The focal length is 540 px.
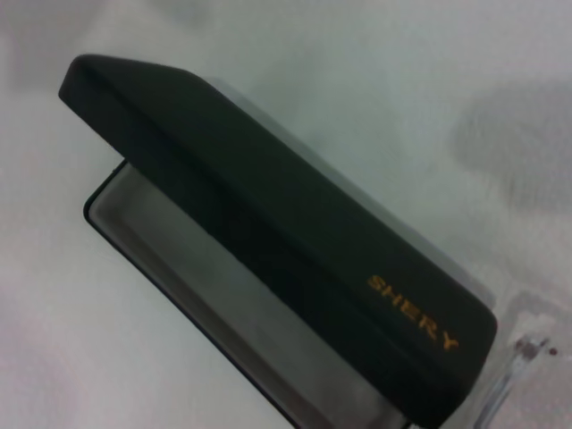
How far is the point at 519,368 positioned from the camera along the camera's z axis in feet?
0.671

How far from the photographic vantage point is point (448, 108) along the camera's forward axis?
226 millimetres

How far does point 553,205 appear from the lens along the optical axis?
0.212 m

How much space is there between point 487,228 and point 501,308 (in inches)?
1.24

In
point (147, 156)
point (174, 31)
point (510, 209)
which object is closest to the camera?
point (147, 156)

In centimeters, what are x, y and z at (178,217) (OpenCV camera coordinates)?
(-5.2, 0.1, 24.6)

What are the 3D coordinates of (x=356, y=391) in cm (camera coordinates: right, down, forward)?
(2.6, 7.0, 21.9)

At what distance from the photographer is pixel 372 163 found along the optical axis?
8.97 inches

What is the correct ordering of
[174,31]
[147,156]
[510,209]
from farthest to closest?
[174,31] > [510,209] > [147,156]

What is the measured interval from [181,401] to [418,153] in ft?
0.477

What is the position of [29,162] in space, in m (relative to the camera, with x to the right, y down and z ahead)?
(-0.133, -0.027, 0.276)

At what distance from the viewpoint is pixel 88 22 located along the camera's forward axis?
286mm

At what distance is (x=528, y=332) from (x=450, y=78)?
10.6cm

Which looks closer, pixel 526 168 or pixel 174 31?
pixel 526 168

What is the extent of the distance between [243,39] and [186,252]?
0.102 metres

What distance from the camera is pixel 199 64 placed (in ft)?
0.849

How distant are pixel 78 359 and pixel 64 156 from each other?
0.325 feet

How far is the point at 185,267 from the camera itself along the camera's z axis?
0.796ft

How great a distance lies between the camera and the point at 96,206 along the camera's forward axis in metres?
0.258

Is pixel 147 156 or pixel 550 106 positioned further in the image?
pixel 550 106

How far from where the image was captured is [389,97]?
0.232m

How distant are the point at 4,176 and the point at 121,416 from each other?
13.5cm

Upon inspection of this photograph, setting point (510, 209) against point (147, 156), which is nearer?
point (147, 156)
